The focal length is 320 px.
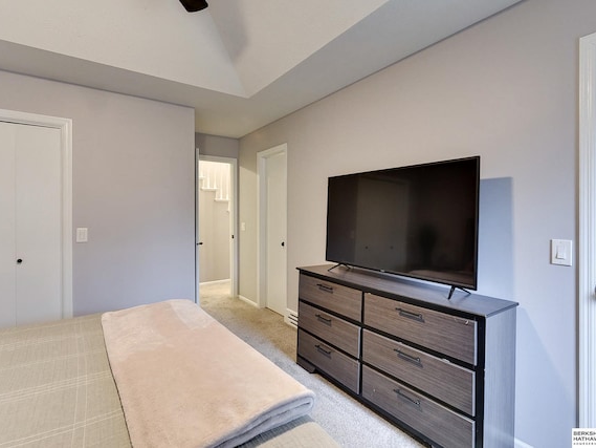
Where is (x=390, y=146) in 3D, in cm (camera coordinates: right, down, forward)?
(72, -60, 245)

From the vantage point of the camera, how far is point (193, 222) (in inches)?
138

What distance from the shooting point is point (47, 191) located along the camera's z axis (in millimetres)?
2839

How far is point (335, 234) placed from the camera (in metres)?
2.70

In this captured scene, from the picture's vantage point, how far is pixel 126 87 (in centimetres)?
295

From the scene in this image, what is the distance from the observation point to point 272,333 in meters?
3.49

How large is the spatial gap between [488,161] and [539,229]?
1.56 feet

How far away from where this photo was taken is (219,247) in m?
6.05

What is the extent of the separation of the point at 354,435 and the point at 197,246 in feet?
8.61

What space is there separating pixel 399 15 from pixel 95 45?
216 centimetres

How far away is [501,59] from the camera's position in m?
1.76

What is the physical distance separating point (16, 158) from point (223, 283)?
3.74 m

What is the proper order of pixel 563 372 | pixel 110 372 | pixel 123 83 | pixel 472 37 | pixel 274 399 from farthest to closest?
1. pixel 123 83
2. pixel 472 37
3. pixel 563 372
4. pixel 110 372
5. pixel 274 399

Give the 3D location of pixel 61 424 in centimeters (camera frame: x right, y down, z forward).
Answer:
(-69, 59, 96)

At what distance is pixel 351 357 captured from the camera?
218cm

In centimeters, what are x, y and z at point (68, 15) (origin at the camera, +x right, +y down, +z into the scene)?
(-157, -143, 227)

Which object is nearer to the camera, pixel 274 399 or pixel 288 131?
pixel 274 399

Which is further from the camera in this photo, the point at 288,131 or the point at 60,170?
the point at 288,131

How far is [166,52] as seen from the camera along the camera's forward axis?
2646 mm

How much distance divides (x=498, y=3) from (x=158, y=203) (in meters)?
3.14

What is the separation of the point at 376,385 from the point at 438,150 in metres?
1.58

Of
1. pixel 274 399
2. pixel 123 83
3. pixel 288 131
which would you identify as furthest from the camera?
pixel 288 131

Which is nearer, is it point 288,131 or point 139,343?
point 139,343
